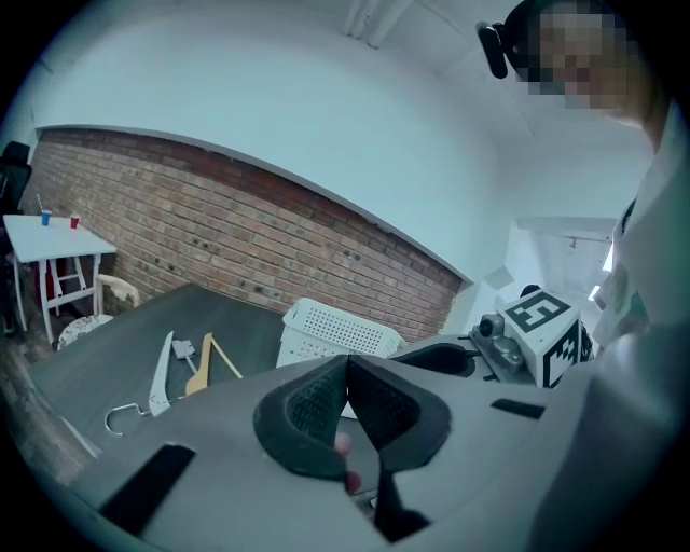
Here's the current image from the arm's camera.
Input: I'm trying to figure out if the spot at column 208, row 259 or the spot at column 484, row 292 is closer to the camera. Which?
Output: the spot at column 208, row 259
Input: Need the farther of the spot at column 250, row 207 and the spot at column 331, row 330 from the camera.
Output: the spot at column 250, row 207
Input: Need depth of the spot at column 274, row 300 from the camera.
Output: around 32.9 in
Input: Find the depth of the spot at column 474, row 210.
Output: around 42.1 in
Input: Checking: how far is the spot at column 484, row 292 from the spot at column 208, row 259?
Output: around 79.7 in
